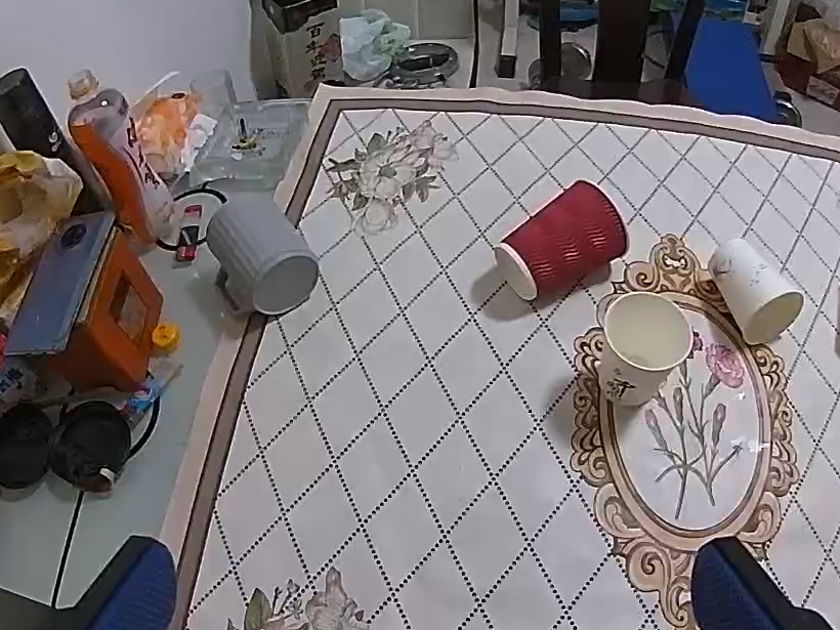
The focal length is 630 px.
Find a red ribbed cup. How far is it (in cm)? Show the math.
Location: (565, 252)
Edges: (535, 213), (590, 282)
Span in pixels = √((590 − 535)² + (282 − 213)²) = 88 px
Actual span ≈ 8.6 cm
Distance = focal length × actual span / span in pixels = 630 × 8.6 / 88 = 61.6 cm
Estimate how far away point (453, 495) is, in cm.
51.2
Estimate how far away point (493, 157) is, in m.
0.719
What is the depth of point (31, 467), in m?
0.527
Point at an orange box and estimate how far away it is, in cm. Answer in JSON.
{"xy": [108, 318], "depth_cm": 52.2}
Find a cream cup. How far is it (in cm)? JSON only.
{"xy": [640, 346], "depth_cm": 49.1}
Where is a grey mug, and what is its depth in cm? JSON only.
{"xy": [262, 270], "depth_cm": 55.5}
